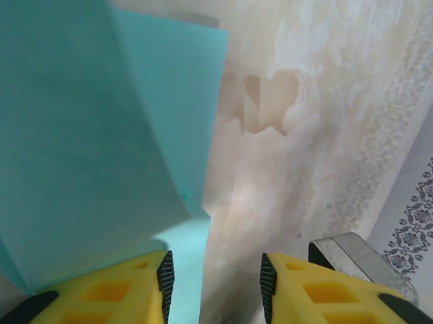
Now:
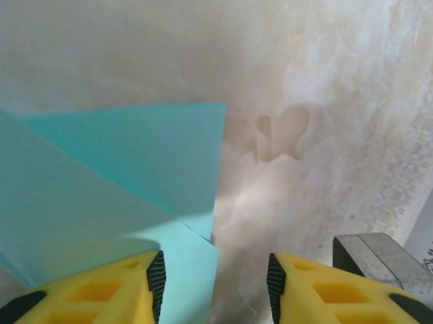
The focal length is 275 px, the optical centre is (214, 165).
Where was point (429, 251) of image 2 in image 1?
[389, 243]
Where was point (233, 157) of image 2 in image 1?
[218, 121]
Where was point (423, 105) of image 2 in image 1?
[395, 96]
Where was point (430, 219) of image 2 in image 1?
[391, 213]
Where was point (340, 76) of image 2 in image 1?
[330, 45]
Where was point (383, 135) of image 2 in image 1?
[361, 121]
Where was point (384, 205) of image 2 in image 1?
[356, 196]
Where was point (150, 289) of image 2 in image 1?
on the gripper
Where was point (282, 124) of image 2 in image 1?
[272, 90]
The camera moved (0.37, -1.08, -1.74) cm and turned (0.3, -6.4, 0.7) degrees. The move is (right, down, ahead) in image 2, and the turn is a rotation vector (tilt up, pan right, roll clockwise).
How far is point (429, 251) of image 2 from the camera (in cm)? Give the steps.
Match in image 1: (389, 243)
Lens distortion: small
With the camera's turn undone = (389, 243) rotated by (-0.3, 6.4, -0.7) degrees = (437, 249)
Shift in x = 437 - 429 = 8 px, too small to triangulate
Depth ≈ 60.1 cm
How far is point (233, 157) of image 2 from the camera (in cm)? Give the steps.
Match in image 1: (218, 121)
Lens distortion: small
With the camera's turn undone = (218, 121) rotated by (-0.3, 6.4, -0.7) degrees = (248, 122)
Shift in y = 122 - 157 = -35 px
Pixels from centre = 122 - 165 = -43 px
Depth = (focal length × move down - pixels from centre × move ahead) / shift = (275 × (-1.08) - (-43) × (-1.74)) / (-35) = (-297 - 74.82) / (-35) = -371.82 / (-35) = 10.6 cm
